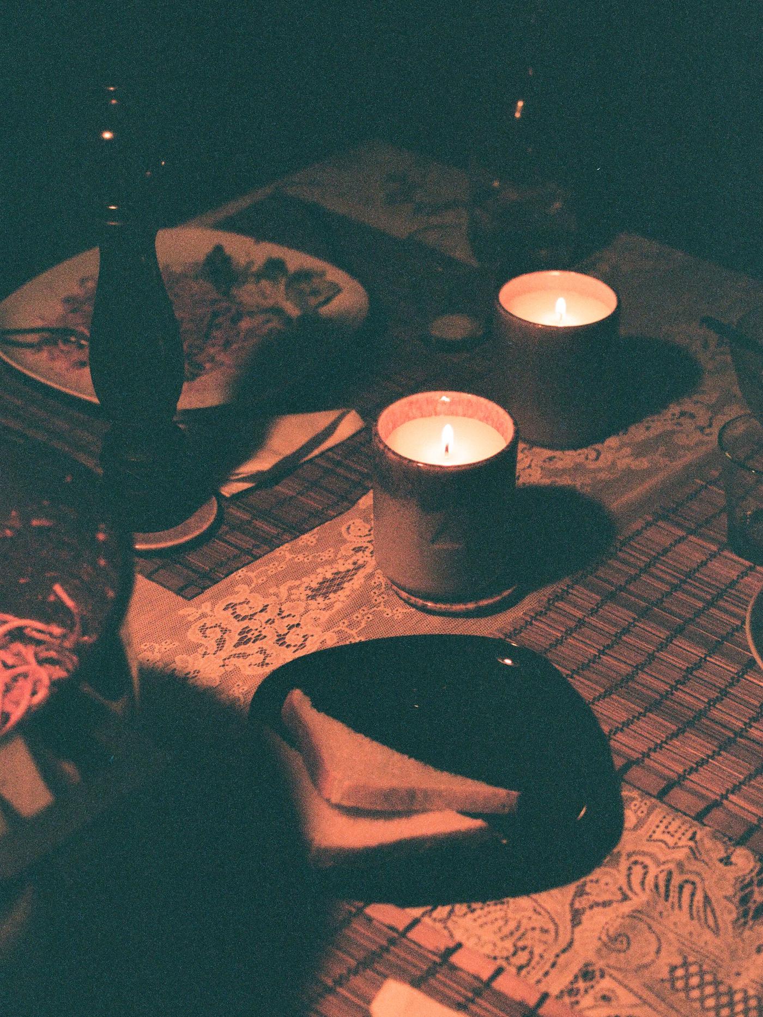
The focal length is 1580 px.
Input: Please tell me the depth of the bread slice at (379, 770) as seen from the camera.
Output: 76.8cm
Input: Report the depth value at point (200, 575).
Output: 93.8cm
Input: If I'm looking through this camera, how far away is the dark plate at (479, 743)?
Output: 80.2cm
Input: The white candle jar at (446, 500) — depth?
Output: 85.2cm
Input: If I'm looking through this camera, how far away is the folded cloth napkin at (292, 446)?
Output: 102.2cm
